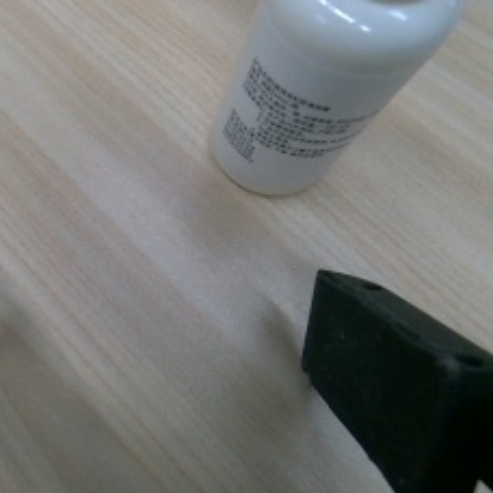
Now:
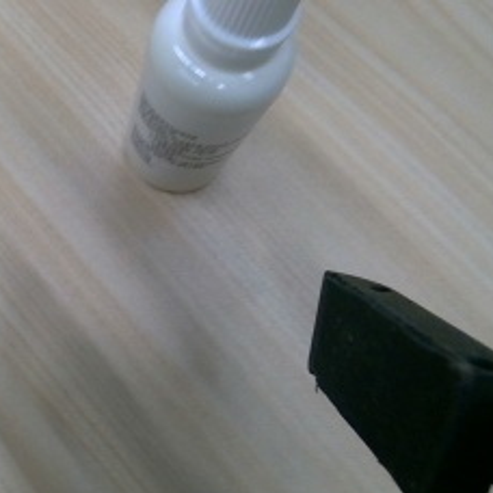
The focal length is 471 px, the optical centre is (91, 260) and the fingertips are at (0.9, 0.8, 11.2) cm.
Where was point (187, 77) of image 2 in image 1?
[324, 19]
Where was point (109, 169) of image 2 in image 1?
[194, 175]
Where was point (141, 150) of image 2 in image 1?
[240, 142]
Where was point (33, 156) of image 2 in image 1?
[103, 163]
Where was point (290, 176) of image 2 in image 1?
[409, 173]
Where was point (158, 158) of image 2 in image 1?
[266, 149]
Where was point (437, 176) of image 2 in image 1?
out of view
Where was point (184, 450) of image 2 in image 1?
out of view
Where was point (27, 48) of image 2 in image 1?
[88, 49]
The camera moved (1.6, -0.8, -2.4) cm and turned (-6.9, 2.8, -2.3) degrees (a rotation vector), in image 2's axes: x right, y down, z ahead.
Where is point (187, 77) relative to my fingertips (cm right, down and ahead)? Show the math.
In image 1: (324, 19)
Lens distortion: small
Without the rotation = (324, 19) rotated by (6.9, -2.8, 2.3) degrees = (322, -41)
Parallax in x = 322 - 187 = 135 px
Pixels from centre = 322 - 91 = 231 px
Depth = (focal length * move right - pixels from centre * move ahead) / parallax = (471 * 1.6 - 231 * (-2.4)) / 135 = (753.6 - (-554.4)) / 135 = 1308 / 135 = 9.7 cm
Right of the camera = (x - centre x) * depth / focal length = (187 - 91) * 9.7 / 471 = 2.0 cm
Down from the camera = (y - centre y) * depth / focal length = (77 - 260) * 9.7 / 471 = -3.8 cm
From the fingertips = (right, down, depth) - fingertips = (2.0, -3.8, 9.7) - (0.9, 0.8, 11.2) = (1.1, -4.6, -1.5) cm
Between the fingers? no
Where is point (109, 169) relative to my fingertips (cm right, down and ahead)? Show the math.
In image 1: (194, 175)
Lens distortion: small
Without the rotation = (194, 175) rotated by (6.9, -2.8, 2.3) degrees = (177, 120)
Parallax in x = 177 - 109 = 68 px
Pixels from centre = 177 - 91 = 86 px
Depth = (focal length * move right - pixels from centre * move ahead) / parallax = (471 * 1.6 - 86 * (-2.4)) / 68 = (753.6 - (-206.4)) / 68 = 960 / 68 = 14.1 cm
Right of the camera = (x - centre x) * depth / focal length = (109 - 91) * 14.1 / 471 = 0.5 cm
Down from the camera = (y - centre y) * depth / focal length = (169 - 260) * 14.1 / 471 = -2.7 cm
From the fingertips = (right, down, depth) - fingertips = (0.5, -2.7, 14.1) - (0.9, 0.8, 11.2) = (-0.4, -3.5, 2.9) cm
Between the fingers? no
